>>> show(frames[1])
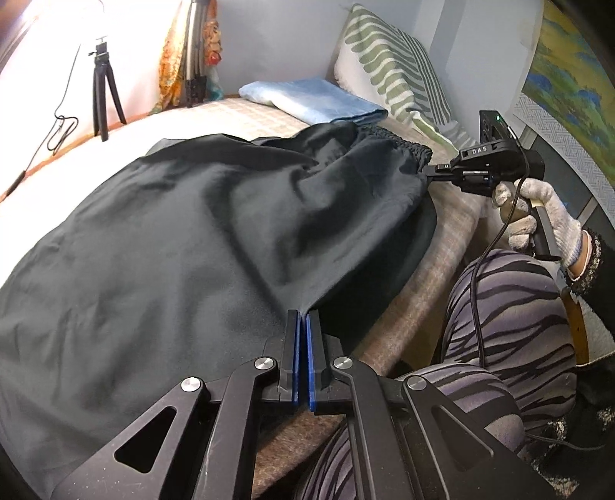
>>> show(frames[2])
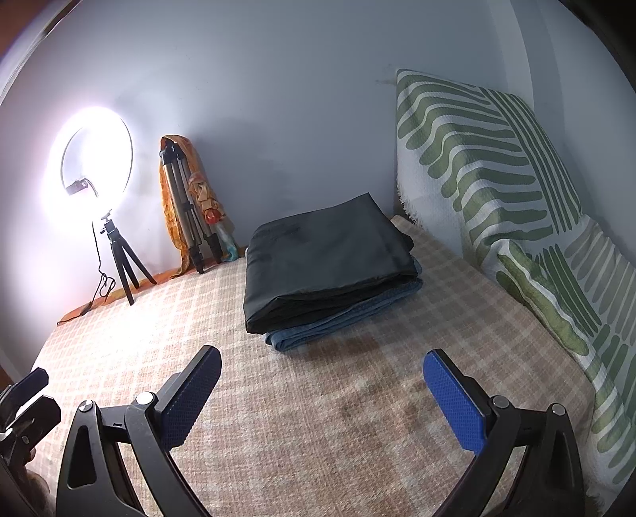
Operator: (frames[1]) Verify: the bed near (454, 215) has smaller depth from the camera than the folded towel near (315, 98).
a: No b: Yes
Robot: b
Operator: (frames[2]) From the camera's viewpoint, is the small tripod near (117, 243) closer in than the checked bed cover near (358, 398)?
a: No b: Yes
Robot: a
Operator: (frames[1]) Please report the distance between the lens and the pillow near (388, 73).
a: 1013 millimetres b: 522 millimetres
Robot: b
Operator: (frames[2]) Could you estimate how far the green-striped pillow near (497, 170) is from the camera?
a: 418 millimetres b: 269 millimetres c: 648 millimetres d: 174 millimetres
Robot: a
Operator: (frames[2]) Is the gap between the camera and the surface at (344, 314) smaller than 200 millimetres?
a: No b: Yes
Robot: a
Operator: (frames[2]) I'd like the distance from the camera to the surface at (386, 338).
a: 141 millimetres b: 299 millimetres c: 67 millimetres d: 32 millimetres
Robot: b
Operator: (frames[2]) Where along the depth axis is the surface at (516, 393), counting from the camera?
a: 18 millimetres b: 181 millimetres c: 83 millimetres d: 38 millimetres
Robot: b
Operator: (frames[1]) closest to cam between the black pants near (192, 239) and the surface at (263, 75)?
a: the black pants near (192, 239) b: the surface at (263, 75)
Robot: a
